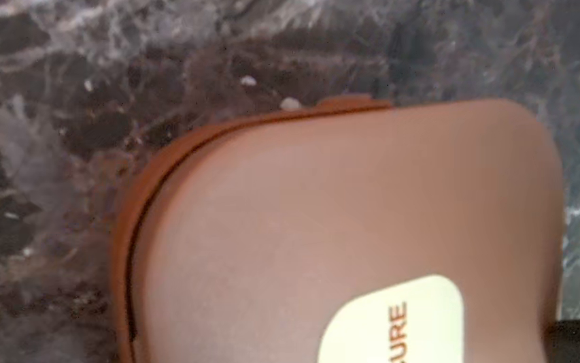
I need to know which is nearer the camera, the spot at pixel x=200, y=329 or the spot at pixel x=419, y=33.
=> spot at pixel x=200, y=329
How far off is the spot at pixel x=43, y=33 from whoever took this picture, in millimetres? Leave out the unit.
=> 86
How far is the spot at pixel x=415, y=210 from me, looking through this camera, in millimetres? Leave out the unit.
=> 98
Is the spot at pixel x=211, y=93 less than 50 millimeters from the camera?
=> Nope
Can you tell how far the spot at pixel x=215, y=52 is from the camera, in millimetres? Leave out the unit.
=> 104
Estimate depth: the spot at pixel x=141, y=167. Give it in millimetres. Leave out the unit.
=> 96
